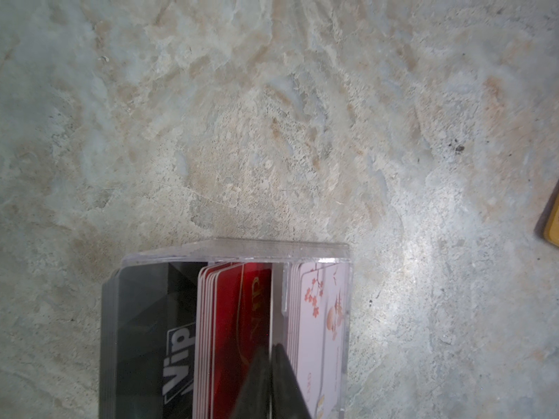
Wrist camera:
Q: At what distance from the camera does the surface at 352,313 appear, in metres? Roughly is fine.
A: 0.16 metres.
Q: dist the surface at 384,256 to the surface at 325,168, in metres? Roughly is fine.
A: 0.07 metres.
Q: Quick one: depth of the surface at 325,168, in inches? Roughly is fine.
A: 6 inches.
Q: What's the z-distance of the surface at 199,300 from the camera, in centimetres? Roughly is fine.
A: 8 centimetres.
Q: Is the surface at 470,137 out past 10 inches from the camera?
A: No.
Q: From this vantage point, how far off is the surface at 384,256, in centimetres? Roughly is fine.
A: 16 centimetres.
